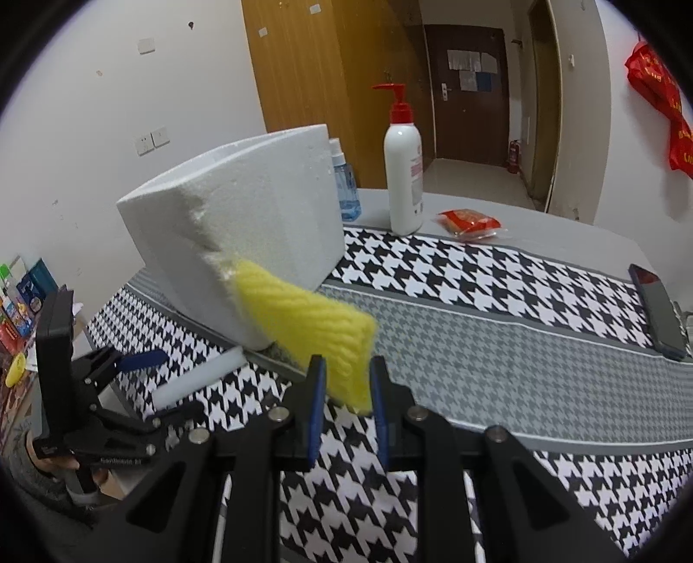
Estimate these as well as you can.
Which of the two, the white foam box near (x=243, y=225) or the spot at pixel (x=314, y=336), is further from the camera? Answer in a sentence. My answer is the white foam box near (x=243, y=225).
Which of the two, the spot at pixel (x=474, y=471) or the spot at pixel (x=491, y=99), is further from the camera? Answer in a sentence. My answer is the spot at pixel (x=491, y=99).
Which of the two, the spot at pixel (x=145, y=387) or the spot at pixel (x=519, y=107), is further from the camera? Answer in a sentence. My answer is the spot at pixel (x=519, y=107).
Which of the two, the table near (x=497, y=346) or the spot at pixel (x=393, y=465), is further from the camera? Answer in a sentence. My answer is the table near (x=497, y=346).
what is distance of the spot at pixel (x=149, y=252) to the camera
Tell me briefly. Roughly 20.4cm from the viewpoint.
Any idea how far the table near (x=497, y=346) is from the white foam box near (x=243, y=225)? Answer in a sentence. It's about 21.6cm.
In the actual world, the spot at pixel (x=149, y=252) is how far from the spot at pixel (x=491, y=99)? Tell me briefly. 374.4cm
